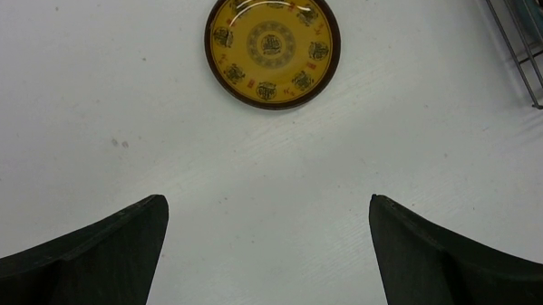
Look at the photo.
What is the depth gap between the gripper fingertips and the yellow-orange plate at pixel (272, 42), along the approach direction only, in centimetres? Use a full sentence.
The along-axis distance from the fingertips to the yellow-orange plate at pixel (272, 42) works out to 27.9 cm.
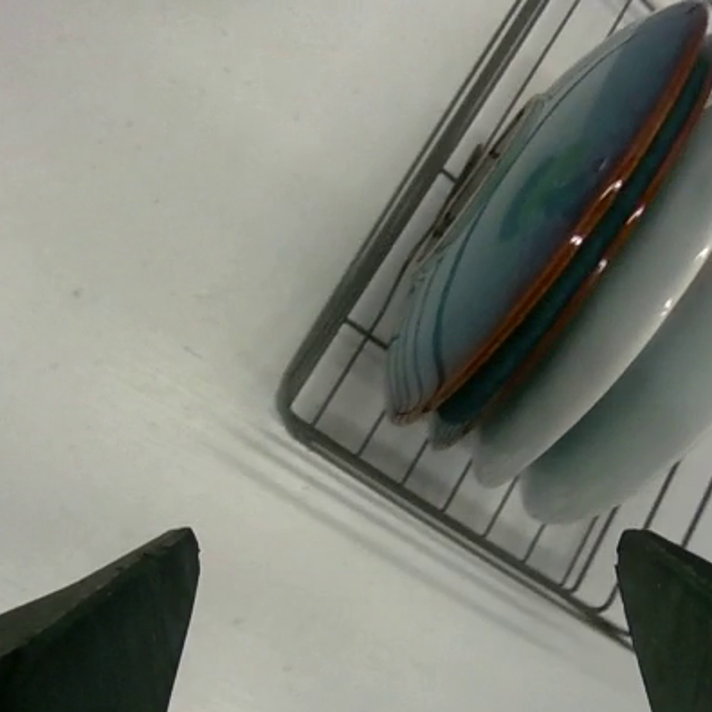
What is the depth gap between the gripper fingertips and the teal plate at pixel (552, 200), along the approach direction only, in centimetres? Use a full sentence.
The along-axis distance from the fingertips to the teal plate at pixel (552, 200) works out to 13.0 cm.
